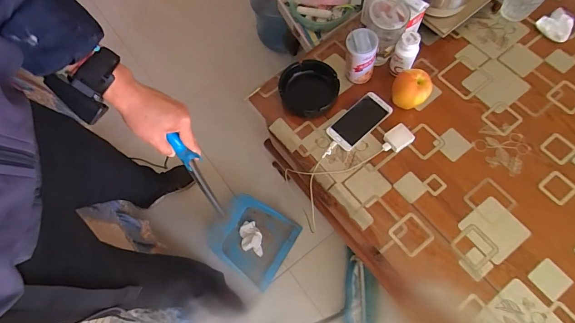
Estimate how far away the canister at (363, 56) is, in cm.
75.7
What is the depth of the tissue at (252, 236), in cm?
114.2
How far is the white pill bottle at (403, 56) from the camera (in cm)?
75.7
